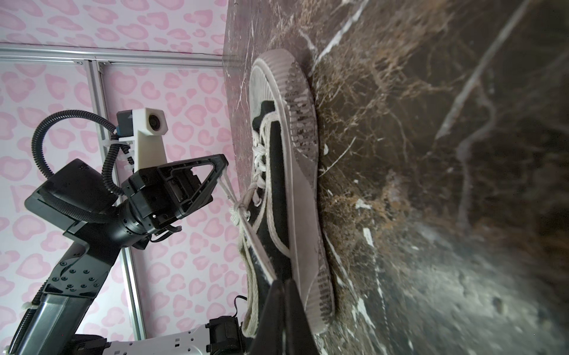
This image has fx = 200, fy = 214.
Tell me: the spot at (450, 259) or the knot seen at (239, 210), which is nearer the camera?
spot at (450, 259)

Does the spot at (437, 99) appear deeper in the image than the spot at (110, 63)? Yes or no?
No.

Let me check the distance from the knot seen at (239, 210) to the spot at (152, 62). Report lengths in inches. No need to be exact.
29

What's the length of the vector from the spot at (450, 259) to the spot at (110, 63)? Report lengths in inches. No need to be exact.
36

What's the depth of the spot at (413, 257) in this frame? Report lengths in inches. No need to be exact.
4

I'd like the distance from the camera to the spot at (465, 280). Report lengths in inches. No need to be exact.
3

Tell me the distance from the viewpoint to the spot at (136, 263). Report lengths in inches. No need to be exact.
27

